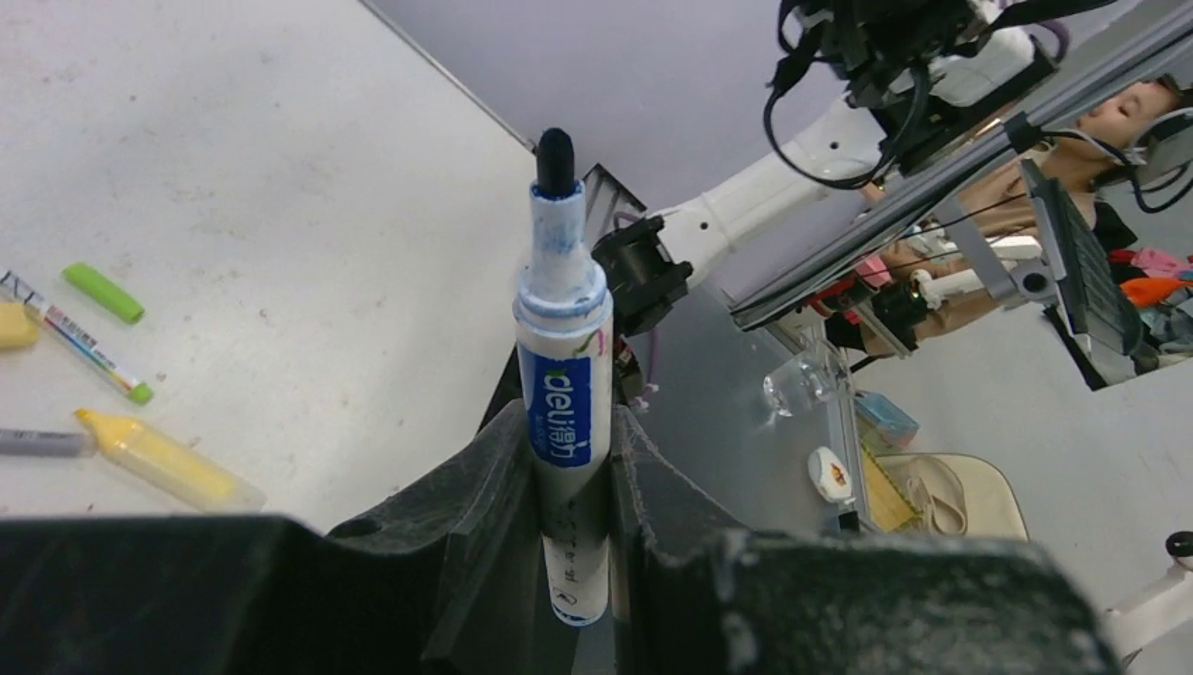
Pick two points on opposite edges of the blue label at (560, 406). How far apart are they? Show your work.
Actual size ~ 1.1 cm
Edges: (526, 406), (591, 406)
Size in the image = 591 - 526 = 65 px
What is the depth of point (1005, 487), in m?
1.406
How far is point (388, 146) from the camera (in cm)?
58.0
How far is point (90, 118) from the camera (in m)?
0.401
